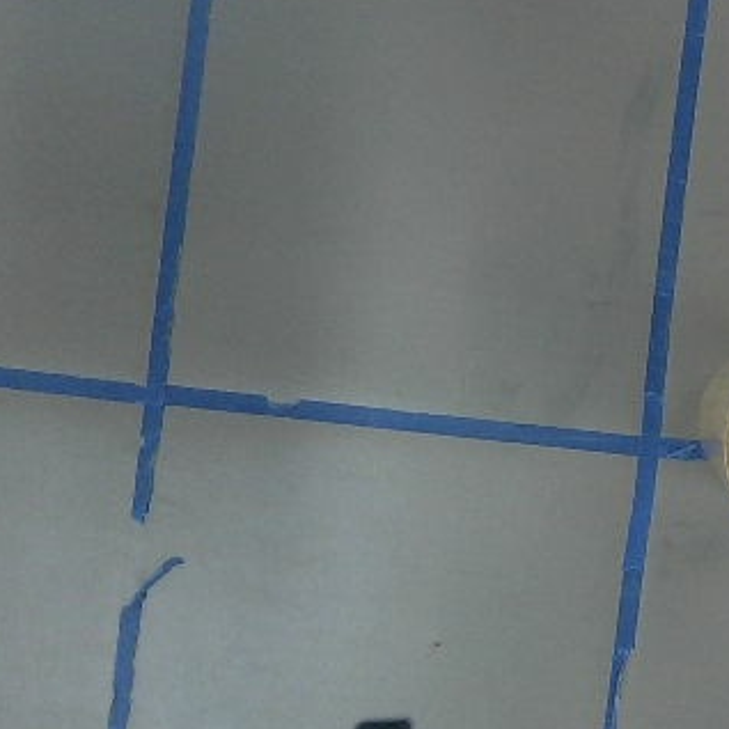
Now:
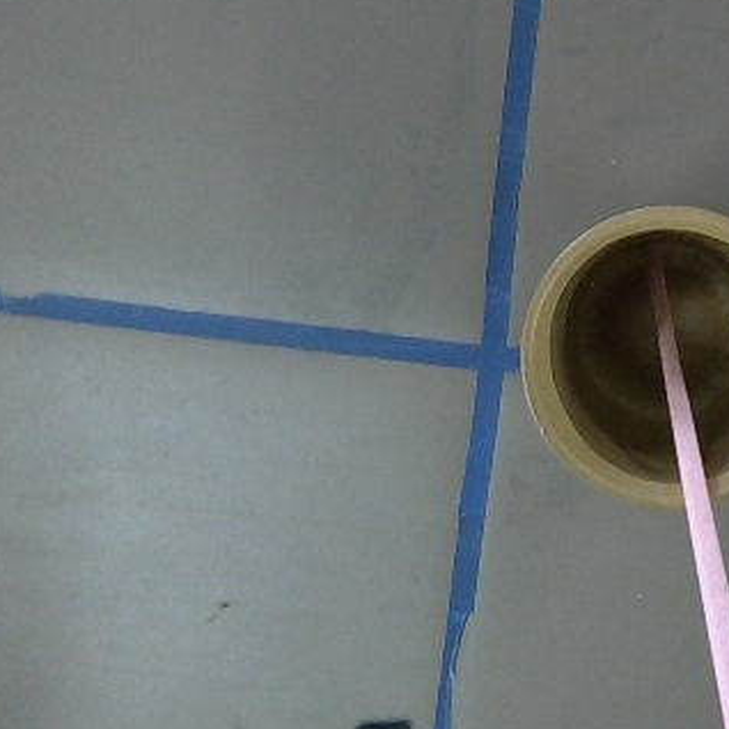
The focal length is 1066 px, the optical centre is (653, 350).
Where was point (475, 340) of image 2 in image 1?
[636, 433]
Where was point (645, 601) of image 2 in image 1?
out of view
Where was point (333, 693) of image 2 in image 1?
[523, 714]
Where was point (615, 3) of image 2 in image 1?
out of view
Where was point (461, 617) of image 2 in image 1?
[625, 652]
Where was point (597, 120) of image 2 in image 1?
out of view
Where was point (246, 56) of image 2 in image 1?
[464, 218]
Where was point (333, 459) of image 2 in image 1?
[526, 527]
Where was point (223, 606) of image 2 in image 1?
[437, 645]
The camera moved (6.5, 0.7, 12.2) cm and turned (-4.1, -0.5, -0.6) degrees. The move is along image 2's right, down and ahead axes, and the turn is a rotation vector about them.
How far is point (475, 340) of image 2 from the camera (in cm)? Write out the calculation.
In image 1: (636, 433)
Lens distortion: small
Corrected for the turn = (636, 433) rotated by (4.1, 0.5, 0.6) degrees = (645, 356)
Shift in x = 645 - 475 = 170 px
Pixels from centre = 645 - 653 = -8 px
Depth = (focal length · move right - pixels from centre · move ahead) / shift = (1066 · 6.5 - (-8) · 12.2) / 170 = (6929 - (-97.6)) / 170 = 7026.6 / 170 = 41.3 cm
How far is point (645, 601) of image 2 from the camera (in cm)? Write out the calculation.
In image 1: out of view, so can't triangulate
Depth ≈ 42.1 cm
